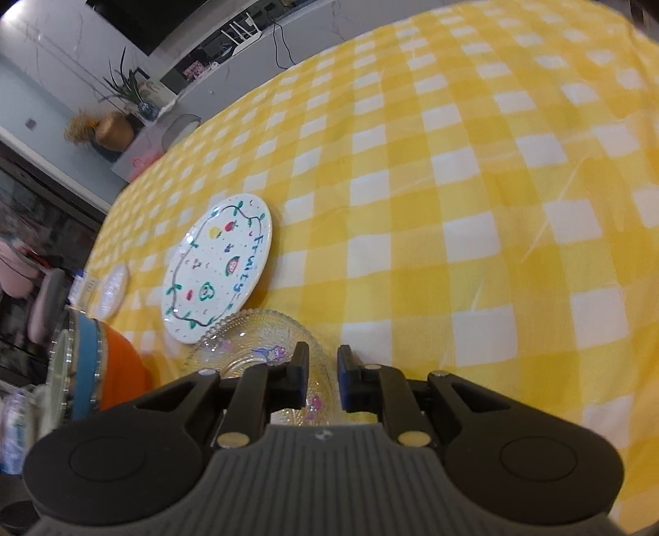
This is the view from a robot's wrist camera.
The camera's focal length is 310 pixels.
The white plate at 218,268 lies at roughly twenty-five centimetres from the camera.
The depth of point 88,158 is one hundred ninety-five centimetres.
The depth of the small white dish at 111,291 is thirty-eight centimetres.
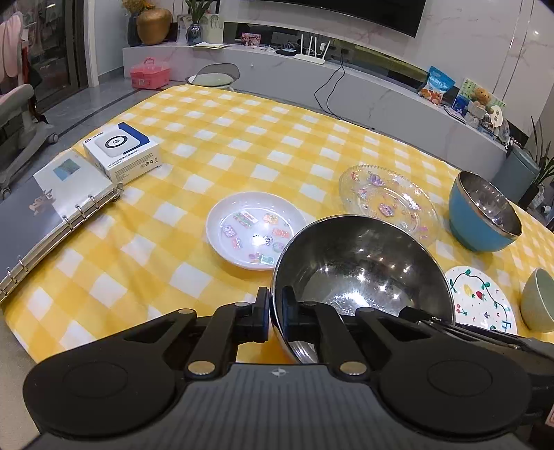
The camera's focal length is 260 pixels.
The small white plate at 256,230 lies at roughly twenty-five centimetres from the camera.
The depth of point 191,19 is one hundred thirty-five centimetres.
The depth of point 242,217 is twenty-six centimetres.
